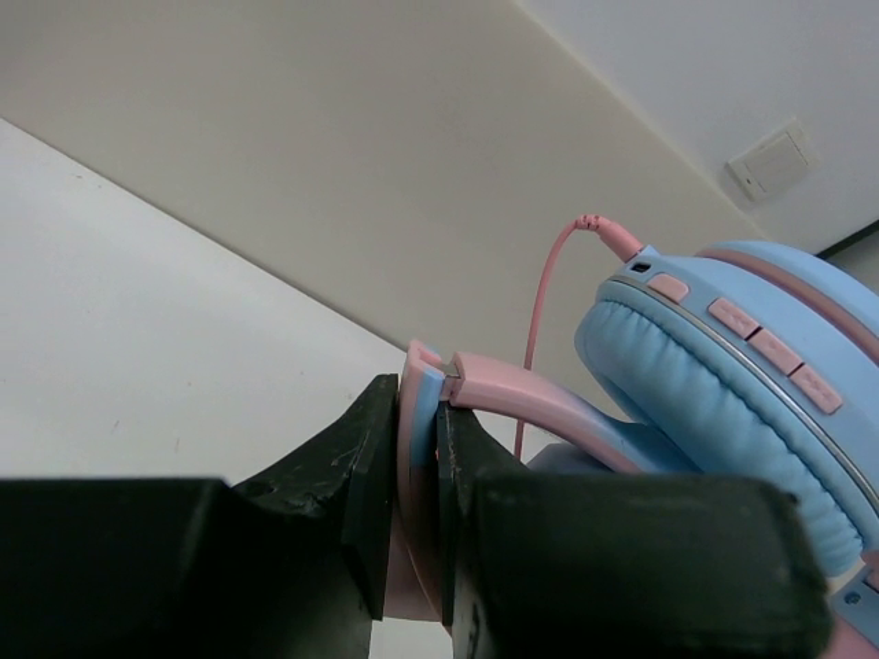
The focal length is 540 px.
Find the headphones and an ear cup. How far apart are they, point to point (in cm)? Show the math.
Headphones: at (734, 350), depth: about 10.7 cm
Ear cup: at (673, 378), depth: about 11.3 cm
Gap in the image plane: about 1.1 cm
Depth gap = 11.3 - 10.7 = 0.6 cm
Distance = sqrt(gap in the image plane^2 + depth gap^2) = sqrt(1.1^2 + 0.6^2) = 1.3 cm
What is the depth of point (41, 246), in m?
0.60
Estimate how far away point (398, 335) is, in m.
0.92
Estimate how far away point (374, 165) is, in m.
0.68
